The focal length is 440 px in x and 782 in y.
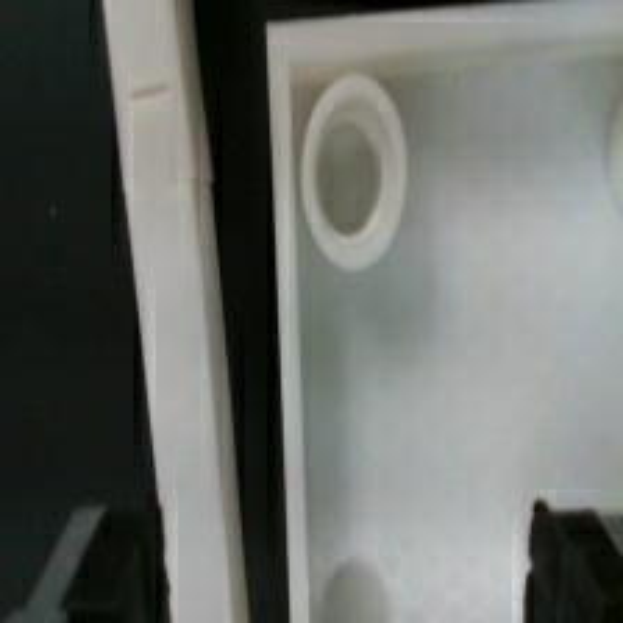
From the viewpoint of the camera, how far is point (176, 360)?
5.48 inches

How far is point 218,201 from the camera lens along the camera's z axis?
164 millimetres

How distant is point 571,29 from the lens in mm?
159

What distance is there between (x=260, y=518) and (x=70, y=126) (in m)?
0.11

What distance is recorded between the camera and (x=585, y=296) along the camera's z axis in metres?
0.17

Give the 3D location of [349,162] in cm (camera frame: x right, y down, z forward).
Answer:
(1.2, -2.9, 15.8)

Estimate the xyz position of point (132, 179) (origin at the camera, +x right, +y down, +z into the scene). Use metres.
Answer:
(-0.056, -0.022, 0.134)

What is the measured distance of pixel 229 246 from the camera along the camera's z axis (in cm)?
16.6

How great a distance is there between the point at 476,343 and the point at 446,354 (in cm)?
1.2

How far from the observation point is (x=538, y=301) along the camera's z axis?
0.17 meters

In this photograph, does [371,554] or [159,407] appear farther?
[371,554]

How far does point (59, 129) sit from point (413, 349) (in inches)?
5.41

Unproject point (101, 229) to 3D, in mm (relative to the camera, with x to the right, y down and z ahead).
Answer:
(-79, -16, 162)

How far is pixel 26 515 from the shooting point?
0.17 meters

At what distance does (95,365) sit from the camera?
0.17m

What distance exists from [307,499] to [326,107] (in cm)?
8.5

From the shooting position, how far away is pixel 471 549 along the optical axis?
6.95 inches

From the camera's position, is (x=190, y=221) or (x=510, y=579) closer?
(x=190, y=221)

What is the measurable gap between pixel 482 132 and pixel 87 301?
150 mm

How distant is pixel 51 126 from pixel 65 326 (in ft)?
0.14

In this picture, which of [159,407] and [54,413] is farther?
[54,413]
